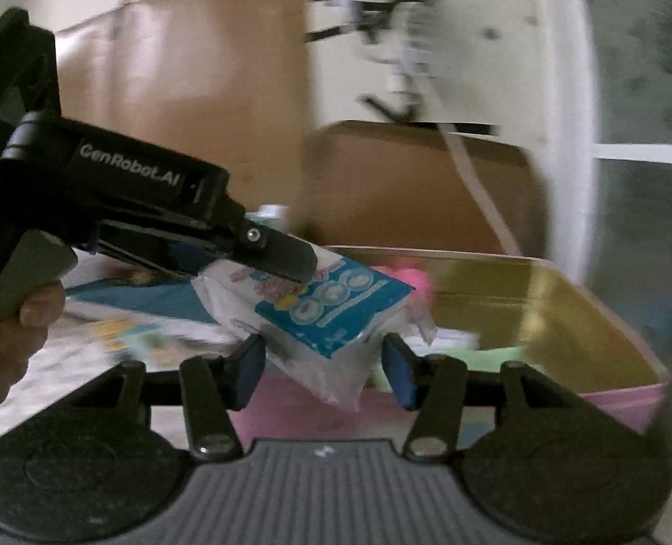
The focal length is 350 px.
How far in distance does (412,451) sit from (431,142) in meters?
0.515

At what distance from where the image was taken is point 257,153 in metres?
0.556

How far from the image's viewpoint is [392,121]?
20.66 inches

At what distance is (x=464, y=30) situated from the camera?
0.468 m

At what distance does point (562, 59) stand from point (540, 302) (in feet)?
1.320

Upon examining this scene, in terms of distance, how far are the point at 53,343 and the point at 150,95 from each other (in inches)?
19.02

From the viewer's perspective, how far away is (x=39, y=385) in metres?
0.223

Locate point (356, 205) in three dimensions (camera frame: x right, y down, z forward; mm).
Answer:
(31, -104, 544)

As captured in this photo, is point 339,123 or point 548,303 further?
point 339,123

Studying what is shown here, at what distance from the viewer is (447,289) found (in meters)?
0.465

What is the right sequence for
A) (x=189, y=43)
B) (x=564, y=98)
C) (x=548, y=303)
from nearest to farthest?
(x=548, y=303) → (x=564, y=98) → (x=189, y=43)

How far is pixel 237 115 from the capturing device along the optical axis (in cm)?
53.9

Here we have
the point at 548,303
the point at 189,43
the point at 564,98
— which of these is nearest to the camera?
the point at 548,303

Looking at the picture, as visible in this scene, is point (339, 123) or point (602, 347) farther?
point (339, 123)

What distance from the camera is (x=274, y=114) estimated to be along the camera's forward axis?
534mm

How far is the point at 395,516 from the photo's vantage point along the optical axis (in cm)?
4.3

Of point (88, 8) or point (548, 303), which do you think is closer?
point (548, 303)

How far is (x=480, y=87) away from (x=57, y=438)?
63.1 centimetres

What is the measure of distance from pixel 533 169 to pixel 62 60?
100.0 cm

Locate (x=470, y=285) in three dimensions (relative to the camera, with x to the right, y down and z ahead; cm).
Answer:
(18.1, 1.8, 45.6)

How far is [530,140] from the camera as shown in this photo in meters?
0.510

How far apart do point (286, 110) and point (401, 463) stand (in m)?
0.567

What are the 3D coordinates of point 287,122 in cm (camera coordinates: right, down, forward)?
(-7.8, -24.2, 53.6)
